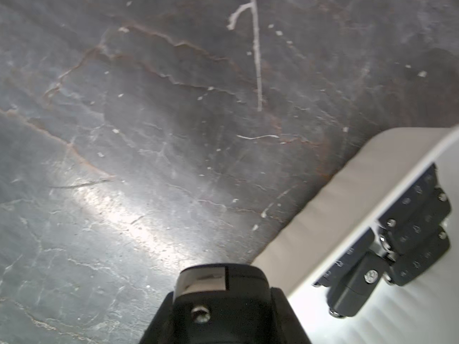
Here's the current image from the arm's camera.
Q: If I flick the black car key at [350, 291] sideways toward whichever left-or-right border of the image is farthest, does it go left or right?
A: left
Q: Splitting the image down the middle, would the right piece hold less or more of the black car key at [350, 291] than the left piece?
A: more
